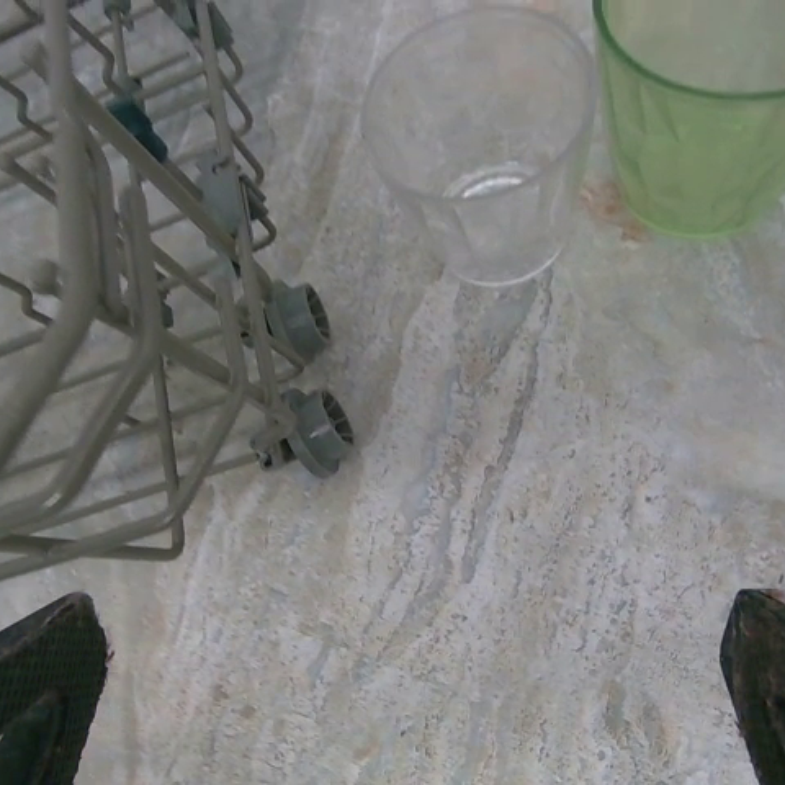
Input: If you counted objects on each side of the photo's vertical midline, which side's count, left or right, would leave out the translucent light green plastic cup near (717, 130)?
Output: left
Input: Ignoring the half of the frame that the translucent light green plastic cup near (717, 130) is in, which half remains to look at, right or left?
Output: left
